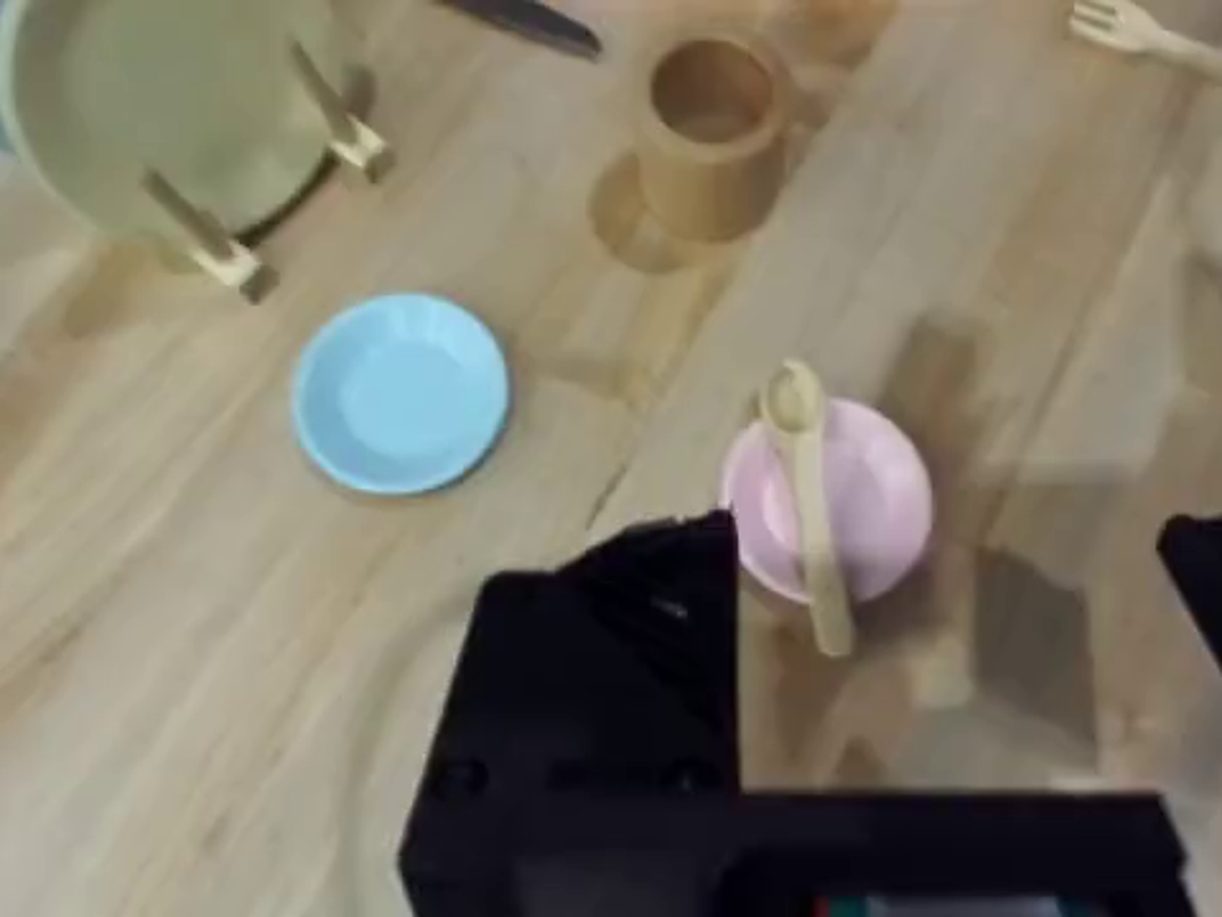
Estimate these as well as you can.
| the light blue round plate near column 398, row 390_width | 3.2 in |
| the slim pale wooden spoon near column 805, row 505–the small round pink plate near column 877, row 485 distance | 1.2 in |
